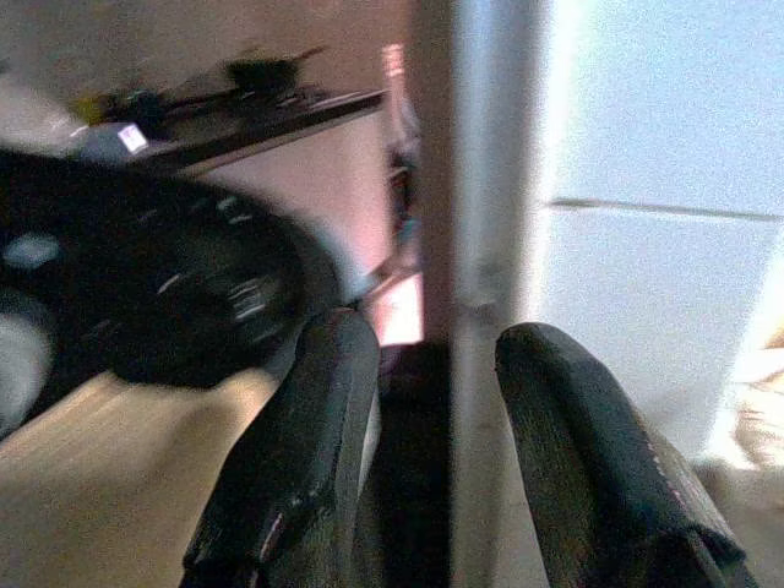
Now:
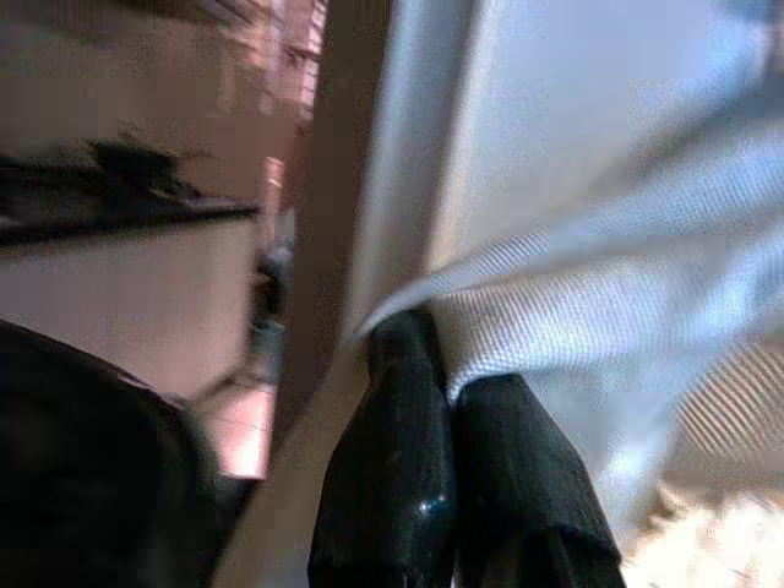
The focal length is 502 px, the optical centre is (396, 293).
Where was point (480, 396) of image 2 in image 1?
on the gripper
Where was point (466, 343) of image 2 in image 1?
moved
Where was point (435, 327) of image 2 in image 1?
on the gripper
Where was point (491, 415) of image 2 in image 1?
on the gripper
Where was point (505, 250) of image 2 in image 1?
moved
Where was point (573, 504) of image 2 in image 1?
on the gripper
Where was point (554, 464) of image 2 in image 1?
on the gripper
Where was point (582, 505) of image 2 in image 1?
on the gripper
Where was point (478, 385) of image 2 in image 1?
on the gripper
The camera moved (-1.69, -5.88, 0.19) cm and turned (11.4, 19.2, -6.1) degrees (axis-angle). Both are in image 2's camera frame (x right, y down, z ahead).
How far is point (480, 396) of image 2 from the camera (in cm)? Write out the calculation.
Match in image 1: it moves with the camera, so can't triangulate
Depth by eye: about 6.8 cm
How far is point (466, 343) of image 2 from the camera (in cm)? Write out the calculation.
Match in image 1: it moved, so can't triangulate
Depth by eye: about 7.4 cm
